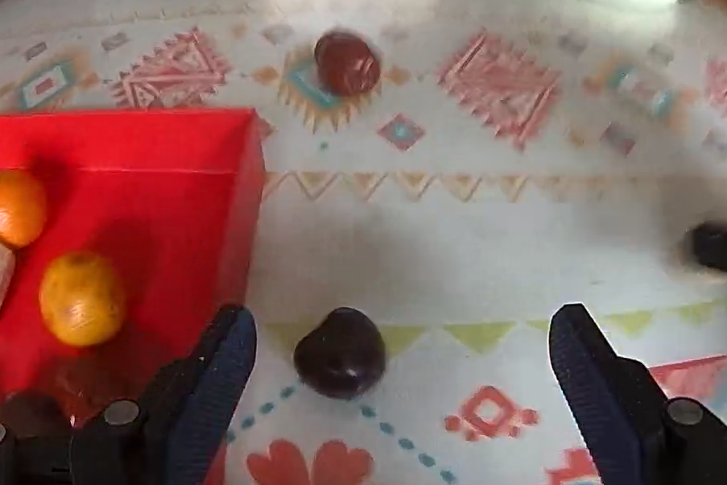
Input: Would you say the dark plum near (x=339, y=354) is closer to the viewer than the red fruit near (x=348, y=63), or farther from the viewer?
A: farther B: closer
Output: B
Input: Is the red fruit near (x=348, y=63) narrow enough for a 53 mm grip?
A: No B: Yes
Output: B
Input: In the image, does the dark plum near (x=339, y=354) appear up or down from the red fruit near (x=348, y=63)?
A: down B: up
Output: A
